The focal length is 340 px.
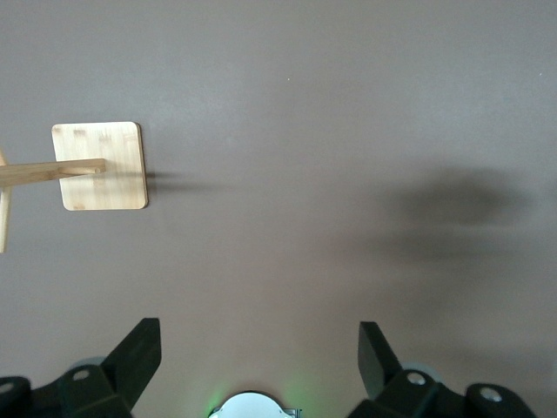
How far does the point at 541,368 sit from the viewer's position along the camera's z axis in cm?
69.0

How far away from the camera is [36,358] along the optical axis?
0.718 meters

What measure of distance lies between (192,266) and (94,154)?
0.910 ft

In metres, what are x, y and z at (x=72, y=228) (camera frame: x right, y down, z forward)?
(-0.409, 0.031, 0.657)

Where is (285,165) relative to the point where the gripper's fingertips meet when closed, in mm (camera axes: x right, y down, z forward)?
(17, -148, 456)

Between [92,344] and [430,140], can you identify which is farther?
[92,344]

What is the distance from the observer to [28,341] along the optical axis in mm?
711

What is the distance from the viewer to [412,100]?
1.940ft

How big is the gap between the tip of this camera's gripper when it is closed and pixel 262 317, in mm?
541

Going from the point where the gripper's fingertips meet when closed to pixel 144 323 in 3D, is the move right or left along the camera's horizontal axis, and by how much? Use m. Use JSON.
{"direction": "left", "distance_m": 0.049}

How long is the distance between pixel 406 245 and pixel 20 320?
0.806m

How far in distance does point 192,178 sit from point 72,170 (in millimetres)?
196

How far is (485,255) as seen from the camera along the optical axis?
2.116 ft

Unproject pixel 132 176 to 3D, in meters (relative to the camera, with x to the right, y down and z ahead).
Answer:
(-0.275, -0.067, 0.623)

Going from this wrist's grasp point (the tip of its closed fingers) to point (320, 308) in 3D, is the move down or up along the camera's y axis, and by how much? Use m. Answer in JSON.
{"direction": "down", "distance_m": 0.130}

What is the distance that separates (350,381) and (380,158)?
0.468 metres

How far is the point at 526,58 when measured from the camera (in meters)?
0.572

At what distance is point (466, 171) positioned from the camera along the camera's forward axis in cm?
61.4

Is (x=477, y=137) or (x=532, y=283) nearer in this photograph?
(x=477, y=137)

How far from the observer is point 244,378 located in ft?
2.342

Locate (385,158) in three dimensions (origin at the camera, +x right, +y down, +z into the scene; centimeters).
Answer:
(18.9, -9.8, 61.3)

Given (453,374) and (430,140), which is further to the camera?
(453,374)

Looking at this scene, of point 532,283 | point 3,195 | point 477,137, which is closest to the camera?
point 3,195

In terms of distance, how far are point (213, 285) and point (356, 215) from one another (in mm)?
311

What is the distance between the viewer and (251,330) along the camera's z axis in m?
0.690

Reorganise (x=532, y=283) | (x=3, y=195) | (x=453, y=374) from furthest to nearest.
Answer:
1. (x=453, y=374)
2. (x=532, y=283)
3. (x=3, y=195)

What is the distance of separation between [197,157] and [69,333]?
0.467 metres
